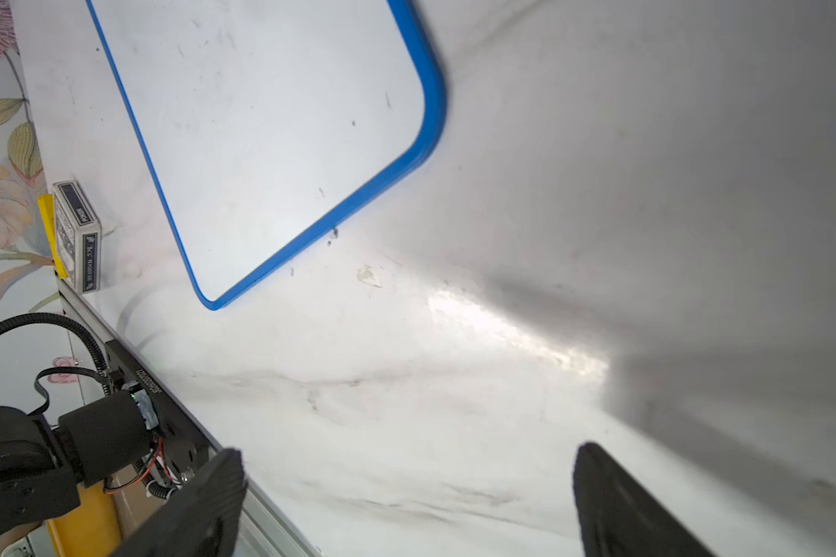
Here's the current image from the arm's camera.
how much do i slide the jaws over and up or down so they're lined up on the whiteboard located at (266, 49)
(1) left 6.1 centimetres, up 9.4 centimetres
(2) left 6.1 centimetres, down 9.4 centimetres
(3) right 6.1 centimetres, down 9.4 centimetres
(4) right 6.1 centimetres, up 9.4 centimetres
1

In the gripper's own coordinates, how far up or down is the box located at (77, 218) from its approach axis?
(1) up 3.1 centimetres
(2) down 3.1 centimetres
2

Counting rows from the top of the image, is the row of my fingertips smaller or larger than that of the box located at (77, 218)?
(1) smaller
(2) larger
2

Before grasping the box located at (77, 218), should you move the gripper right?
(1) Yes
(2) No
2

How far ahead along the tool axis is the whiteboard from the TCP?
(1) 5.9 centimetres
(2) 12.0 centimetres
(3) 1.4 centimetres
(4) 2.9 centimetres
2

